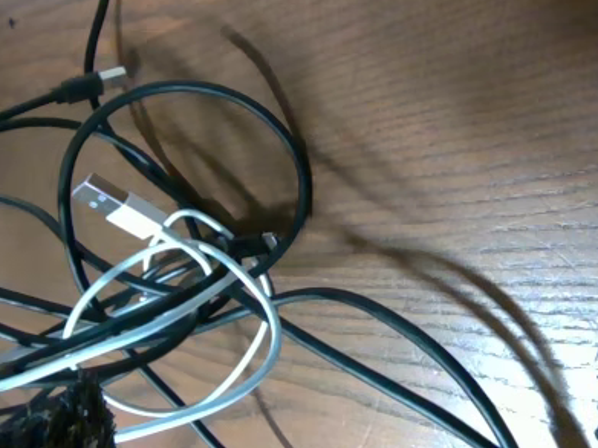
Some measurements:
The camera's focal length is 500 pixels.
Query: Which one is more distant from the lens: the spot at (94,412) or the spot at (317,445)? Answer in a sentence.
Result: Of the spot at (94,412) and the spot at (317,445), the more distant from the viewpoint is the spot at (317,445).
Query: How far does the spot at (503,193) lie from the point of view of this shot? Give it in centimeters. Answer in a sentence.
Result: The range from the camera to the spot at (503,193) is 14.9 centimetres.
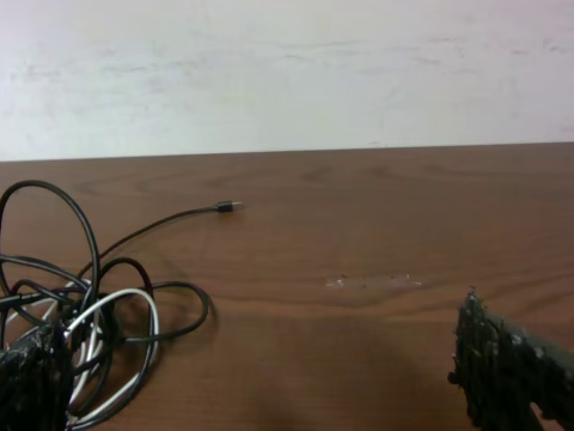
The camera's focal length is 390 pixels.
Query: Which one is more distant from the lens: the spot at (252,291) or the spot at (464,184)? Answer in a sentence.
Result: Of the spot at (252,291) and the spot at (464,184), the more distant from the viewpoint is the spot at (464,184).
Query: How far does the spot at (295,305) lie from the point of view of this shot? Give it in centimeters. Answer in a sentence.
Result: The range from the camera to the spot at (295,305) is 33.4 centimetres.
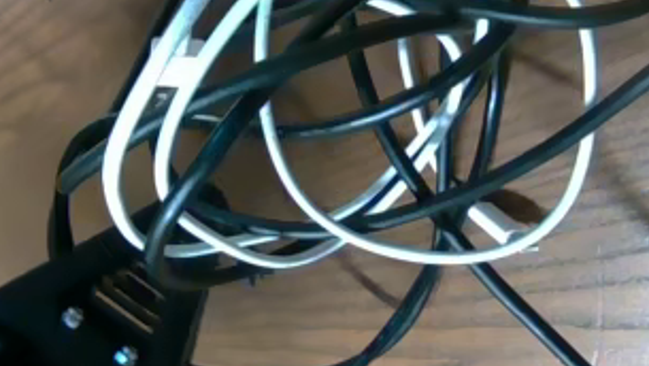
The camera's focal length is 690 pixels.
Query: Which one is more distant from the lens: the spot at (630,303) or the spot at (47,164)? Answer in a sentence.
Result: Of the spot at (630,303) and the spot at (47,164), the more distant from the viewpoint is the spot at (47,164).
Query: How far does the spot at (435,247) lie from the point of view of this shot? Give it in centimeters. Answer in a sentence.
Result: The range from the camera to the spot at (435,247) is 22.1 centimetres.
